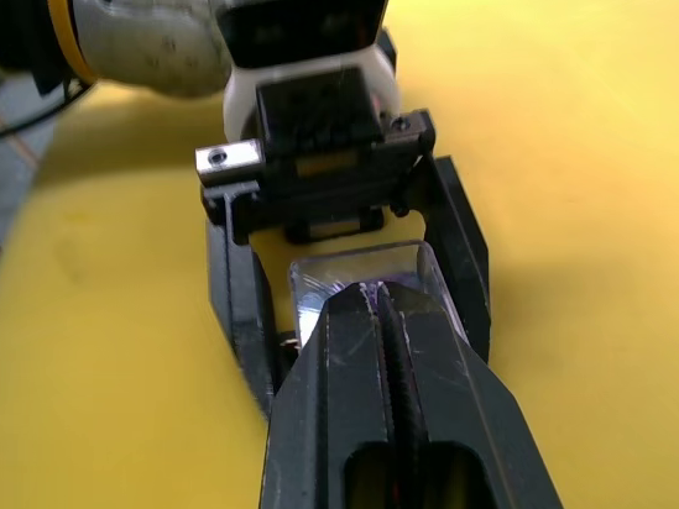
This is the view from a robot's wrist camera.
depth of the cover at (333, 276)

142mm or so.

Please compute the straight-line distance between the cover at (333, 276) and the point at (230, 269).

30mm

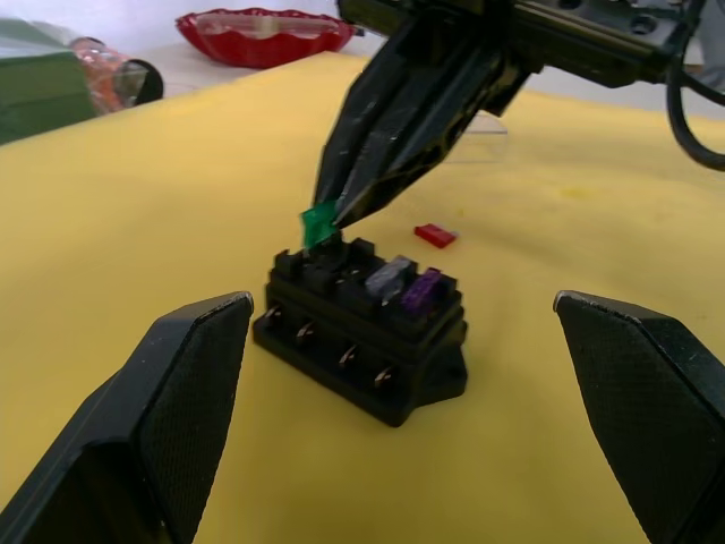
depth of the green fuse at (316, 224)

142mm or so.

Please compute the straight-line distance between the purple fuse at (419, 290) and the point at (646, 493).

83mm

